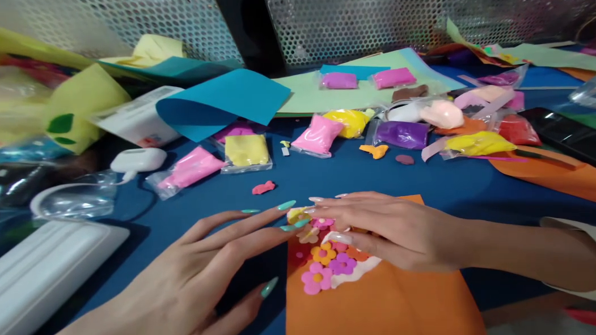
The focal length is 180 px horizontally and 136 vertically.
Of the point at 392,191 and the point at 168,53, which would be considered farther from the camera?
the point at 168,53

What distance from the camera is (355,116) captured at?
0.803ft

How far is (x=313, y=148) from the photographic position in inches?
9.40

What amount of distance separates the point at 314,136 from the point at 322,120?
0.030 meters

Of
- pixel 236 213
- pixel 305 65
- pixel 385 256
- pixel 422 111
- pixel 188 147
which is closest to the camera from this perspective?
pixel 385 256

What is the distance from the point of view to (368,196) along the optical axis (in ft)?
0.543

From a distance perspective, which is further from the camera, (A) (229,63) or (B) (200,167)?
(A) (229,63)

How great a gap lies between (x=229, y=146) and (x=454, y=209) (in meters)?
0.292

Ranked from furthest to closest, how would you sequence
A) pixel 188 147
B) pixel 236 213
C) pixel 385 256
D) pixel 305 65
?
pixel 305 65
pixel 188 147
pixel 236 213
pixel 385 256

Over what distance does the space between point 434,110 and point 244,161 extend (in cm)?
27.1

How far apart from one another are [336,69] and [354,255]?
45.3cm

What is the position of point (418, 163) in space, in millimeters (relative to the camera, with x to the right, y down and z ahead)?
(153, -8, 203)

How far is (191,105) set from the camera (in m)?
0.268

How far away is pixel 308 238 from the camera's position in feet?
0.563

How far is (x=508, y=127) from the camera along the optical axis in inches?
7.81

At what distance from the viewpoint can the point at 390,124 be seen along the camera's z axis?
239mm

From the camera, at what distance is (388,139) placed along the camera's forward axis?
23.3cm

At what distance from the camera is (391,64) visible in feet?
1.193

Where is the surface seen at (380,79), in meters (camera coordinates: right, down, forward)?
(0.151, -0.211, 0.315)

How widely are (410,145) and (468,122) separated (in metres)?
0.096

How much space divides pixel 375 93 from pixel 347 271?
35.9cm

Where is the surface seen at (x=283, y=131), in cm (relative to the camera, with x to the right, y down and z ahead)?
(-1.8, -7.3, 29.6)
